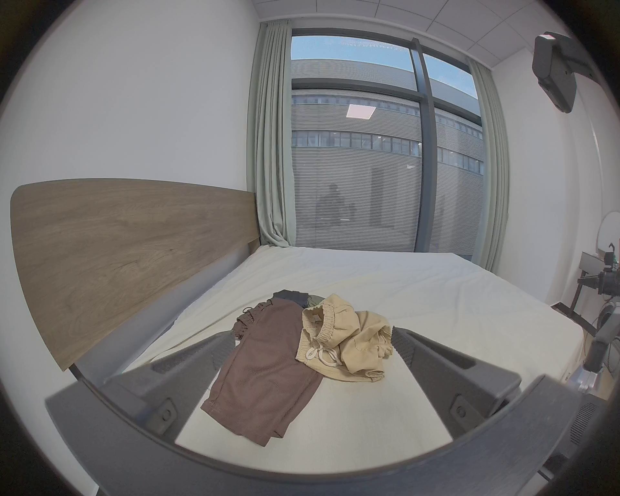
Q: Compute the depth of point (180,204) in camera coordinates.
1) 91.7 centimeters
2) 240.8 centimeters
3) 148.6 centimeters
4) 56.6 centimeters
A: 4
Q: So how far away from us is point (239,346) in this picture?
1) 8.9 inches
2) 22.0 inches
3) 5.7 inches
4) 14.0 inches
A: 4
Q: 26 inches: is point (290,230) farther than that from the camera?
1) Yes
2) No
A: 1
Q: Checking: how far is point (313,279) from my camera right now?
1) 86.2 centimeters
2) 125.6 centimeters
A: 1
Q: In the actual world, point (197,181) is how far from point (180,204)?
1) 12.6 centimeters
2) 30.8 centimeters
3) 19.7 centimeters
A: 3
